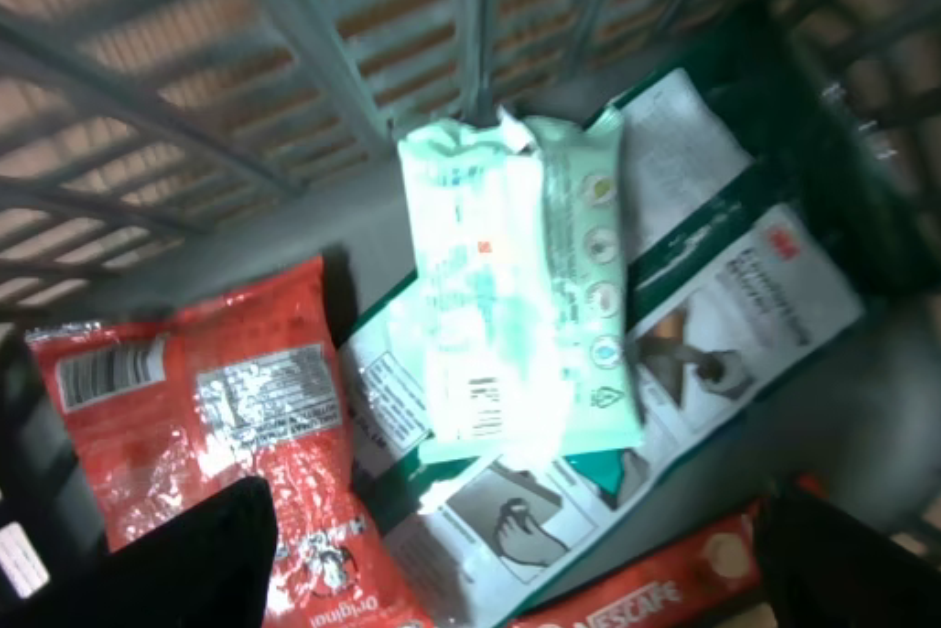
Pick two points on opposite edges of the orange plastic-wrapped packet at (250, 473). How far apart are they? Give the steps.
Physical size ≈ 8.9 cm
Opposite edges: (104, 517), (349, 444)
Size in the image = √((349 - 104)² + (517 - 444)²) = 256 px
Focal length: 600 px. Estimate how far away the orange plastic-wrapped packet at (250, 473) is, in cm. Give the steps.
Distance = focal length · physical size / size in the image = 600 · 8.9 / 256 = 20.9 cm
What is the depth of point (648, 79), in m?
0.227
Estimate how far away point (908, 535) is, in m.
0.244
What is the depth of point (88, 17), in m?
0.087
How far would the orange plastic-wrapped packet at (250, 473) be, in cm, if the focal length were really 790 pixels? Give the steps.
Distance = focal length · physical size / size in the image = 790 · 8.9 / 256 = 27.5 cm
